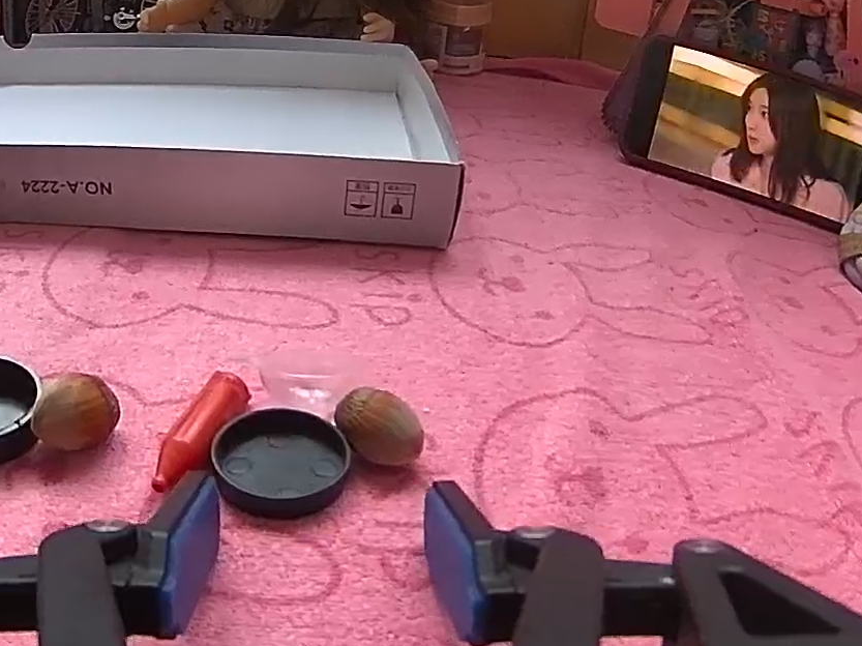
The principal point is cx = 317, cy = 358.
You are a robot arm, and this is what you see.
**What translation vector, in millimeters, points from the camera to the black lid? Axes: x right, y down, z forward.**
(-10, 39, 191)

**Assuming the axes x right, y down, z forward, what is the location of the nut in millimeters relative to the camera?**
(15, 29, 188)

